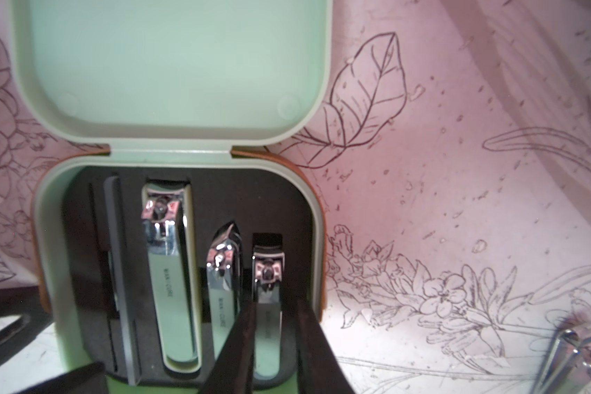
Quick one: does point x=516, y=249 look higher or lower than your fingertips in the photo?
Higher.
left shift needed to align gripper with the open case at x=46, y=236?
yep
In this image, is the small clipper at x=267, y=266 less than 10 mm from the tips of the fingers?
nope
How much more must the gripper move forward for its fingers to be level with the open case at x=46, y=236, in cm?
0.7 cm.
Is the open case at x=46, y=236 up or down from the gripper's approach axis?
Up.
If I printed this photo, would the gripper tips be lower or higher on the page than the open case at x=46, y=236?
Lower.
